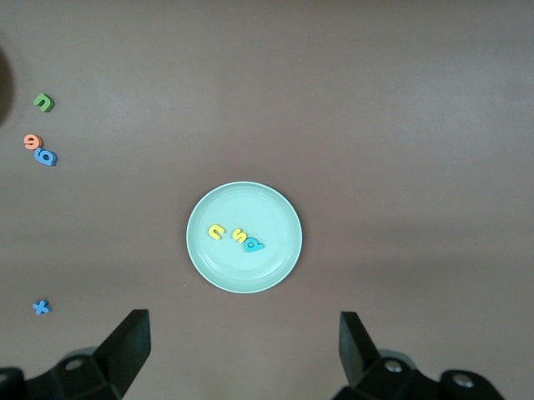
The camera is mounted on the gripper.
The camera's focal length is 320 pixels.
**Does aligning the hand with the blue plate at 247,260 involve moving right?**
No.

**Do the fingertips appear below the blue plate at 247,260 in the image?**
Yes.

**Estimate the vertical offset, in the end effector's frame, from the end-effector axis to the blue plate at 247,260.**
Down: 0.094 m.

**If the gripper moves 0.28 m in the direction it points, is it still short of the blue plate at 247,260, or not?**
Yes.

